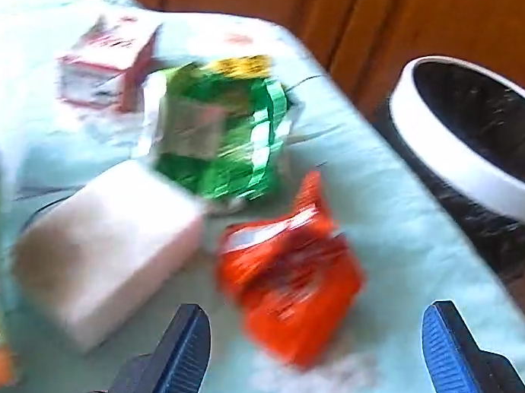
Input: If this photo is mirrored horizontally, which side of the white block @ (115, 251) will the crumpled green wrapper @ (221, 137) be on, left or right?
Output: Left.
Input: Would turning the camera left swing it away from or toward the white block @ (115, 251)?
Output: Toward.
